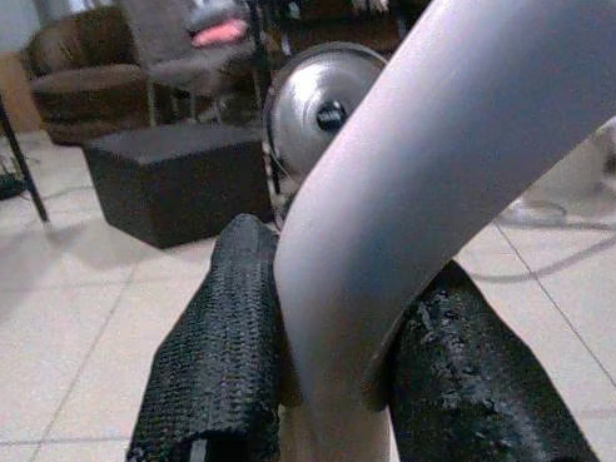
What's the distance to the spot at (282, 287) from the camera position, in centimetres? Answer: It's roughly 7.1 centimetres from the lens.
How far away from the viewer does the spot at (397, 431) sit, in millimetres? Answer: Its depth is about 69 millimetres.
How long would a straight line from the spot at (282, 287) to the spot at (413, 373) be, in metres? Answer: About 0.020 metres, straight-line.
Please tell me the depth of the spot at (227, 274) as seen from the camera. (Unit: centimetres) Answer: It's about 7.2 centimetres away.
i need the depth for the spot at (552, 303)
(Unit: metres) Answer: Around 1.094 metres.
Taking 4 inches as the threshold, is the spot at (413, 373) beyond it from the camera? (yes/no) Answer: no
